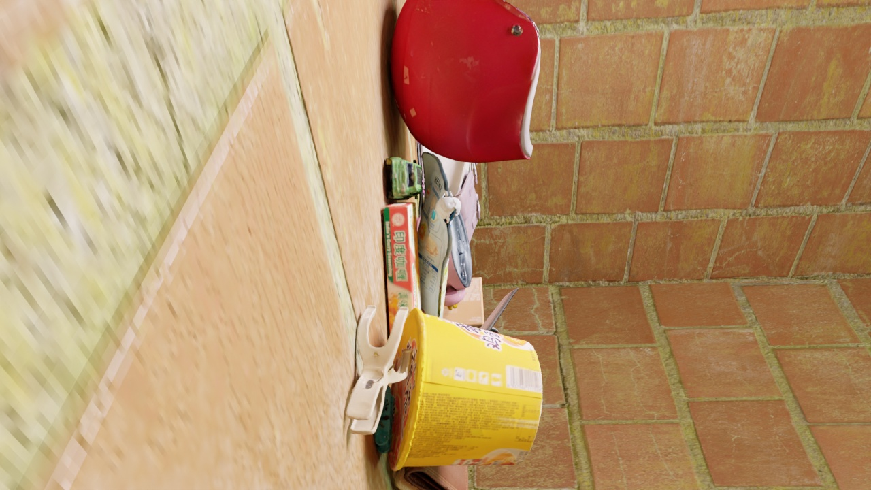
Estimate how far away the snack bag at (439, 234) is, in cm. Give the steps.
Endpoints: (429, 151), (440, 317)
True span: about 18.2 cm
Span in the image = sqrt((440 - 429)^2 + (317 - 151)^2) = 166 px
Focal length: about 620 px
Depth = focal length * true span / span in the image = 620 * 18.2 / 166 = 68.0 cm
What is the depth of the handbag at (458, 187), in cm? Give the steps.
Endpoints: (416, 142), (472, 235)
True span: about 18.5 cm
Span in the image = sqrt((472 - 416)^2 + (235 - 142)^2) = 109 px
Depth = focal length * true span / span in the image = 620 * 18.5 / 109 = 105.2 cm
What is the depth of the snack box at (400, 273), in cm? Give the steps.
Endpoints: (385, 206), (391, 328)
True span: about 12.4 cm
Span in the image = sqrt((391 - 385)^2 + (328 - 206)^2) = 122 px
Depth = focal length * true span / span in the image = 620 * 12.4 / 122 = 63.0 cm
